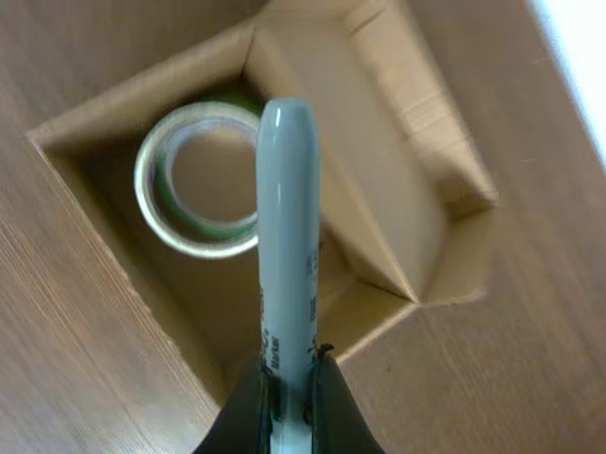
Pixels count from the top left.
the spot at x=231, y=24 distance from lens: 33.0 centimetres
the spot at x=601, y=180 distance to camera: 42.3 centimetres
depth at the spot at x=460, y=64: 38.1 centimetres
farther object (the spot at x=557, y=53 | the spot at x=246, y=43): the spot at x=557, y=53
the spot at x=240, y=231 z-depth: 32.6 centimetres
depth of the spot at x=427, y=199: 34.7 centimetres
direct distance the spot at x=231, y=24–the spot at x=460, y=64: 21.1 centimetres
